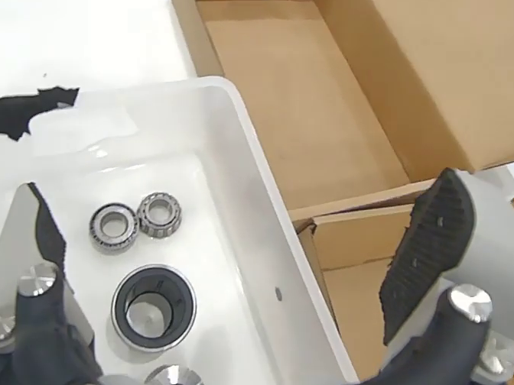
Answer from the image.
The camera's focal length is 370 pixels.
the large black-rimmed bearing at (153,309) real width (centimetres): 5
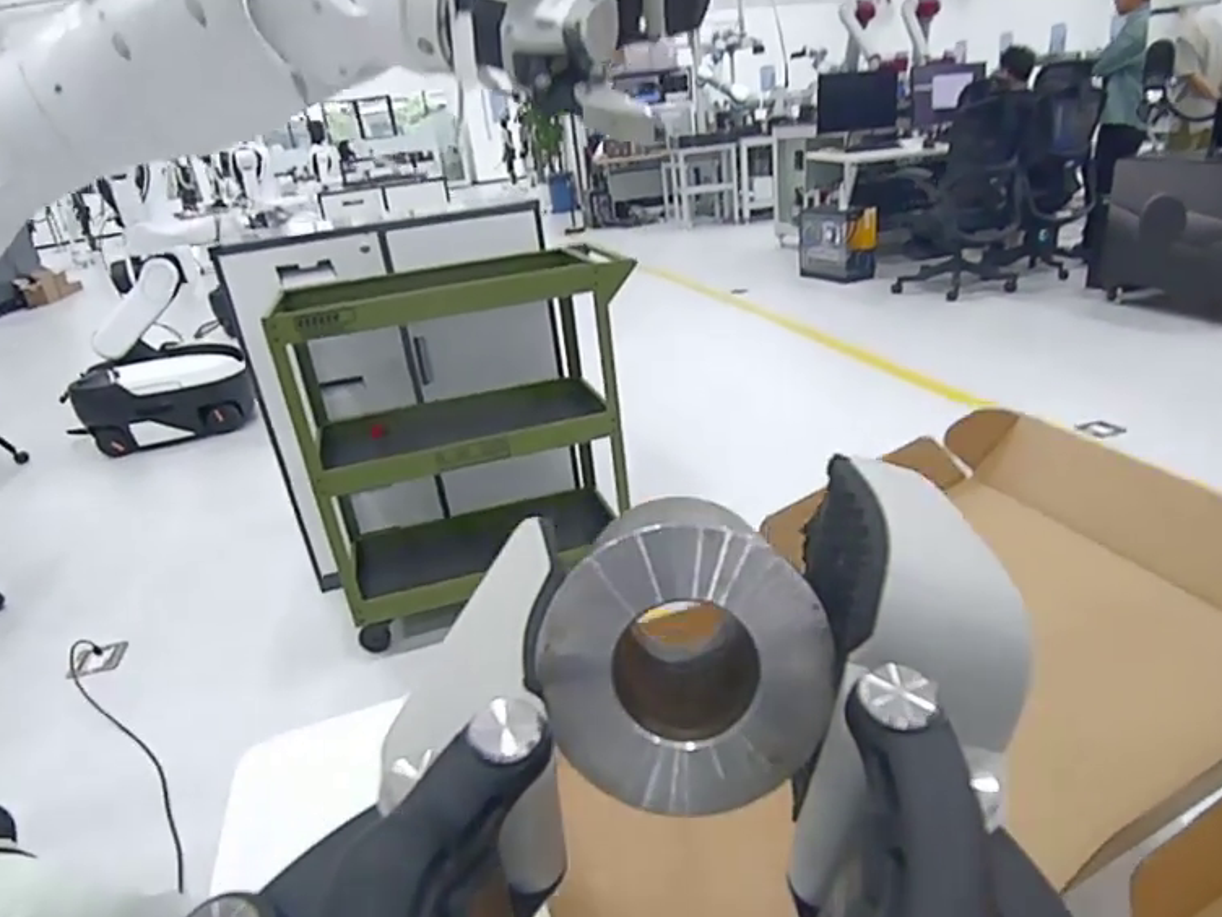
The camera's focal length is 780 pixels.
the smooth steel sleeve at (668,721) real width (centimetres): 4
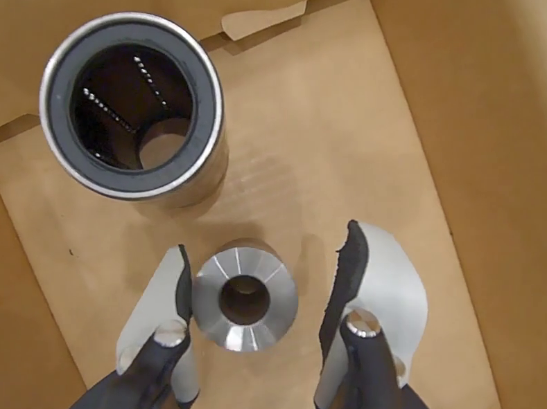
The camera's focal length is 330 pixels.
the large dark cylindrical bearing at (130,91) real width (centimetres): 5
